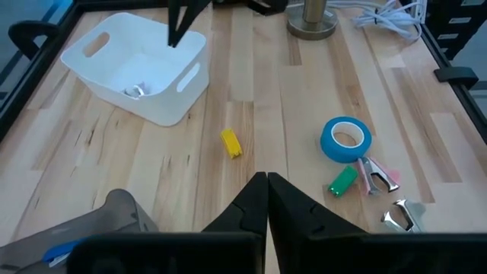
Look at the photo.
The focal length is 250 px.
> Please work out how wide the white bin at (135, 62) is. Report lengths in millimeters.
213 millimeters
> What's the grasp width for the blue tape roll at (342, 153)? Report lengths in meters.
0.062 meters wide.
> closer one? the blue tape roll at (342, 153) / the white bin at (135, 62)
The blue tape roll is closer.
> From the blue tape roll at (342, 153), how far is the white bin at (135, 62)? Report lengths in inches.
About 15.8 inches, straight-line.
